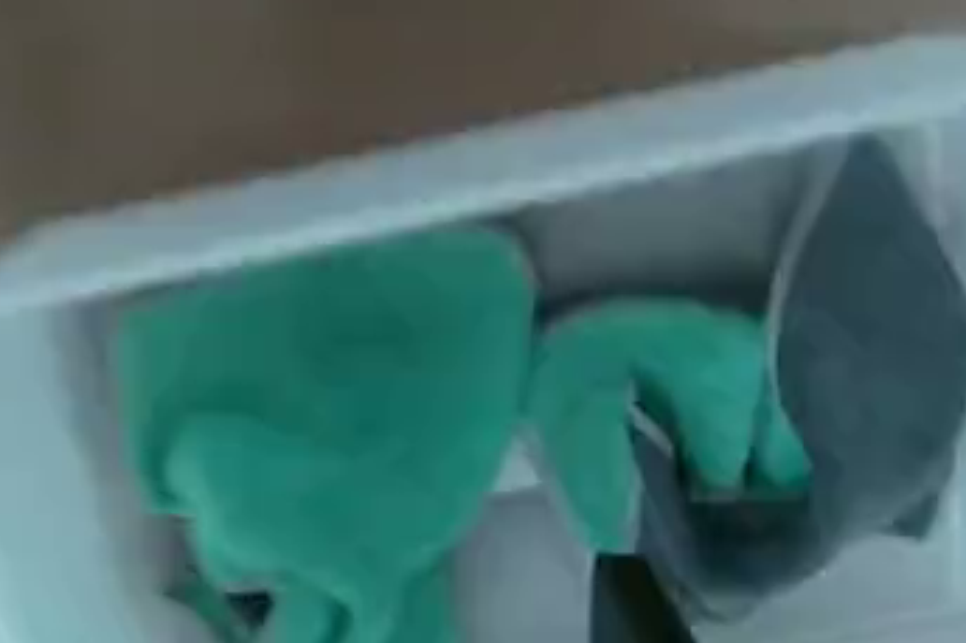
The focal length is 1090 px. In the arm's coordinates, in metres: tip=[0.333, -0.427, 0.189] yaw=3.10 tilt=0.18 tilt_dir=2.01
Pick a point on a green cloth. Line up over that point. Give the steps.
Green cloth: at (689, 360)
Going straight down, the gripper lands at: (267, 206)
Error right in the image ≈ 0.129 m
Error up in the image ≈ -0.047 m
Image right, in the arm's axes = (cos(yaw), sin(yaw)) = (cos(3.10), sin(3.10)) = (-0.999, 0.042)
Image up, in the arm's axes = (-sin(yaw), cos(yaw)) = (-0.042, -0.999)
Move = error right × image right + error up × image up = 0.129 × (-0.999, 0.042) + (-0.047) × (-0.042, -0.999) = (-0.127, 0.052) m
Target = tip + move = (0.333, -0.427) + (-0.127, 0.052) = (0.206, -0.375) m
Distance to move = √((-0.127)² + 0.052²) = 0.137 m
Lined up to begin with (within 0.02 m)? 0.137 ≥ 0.02, so no
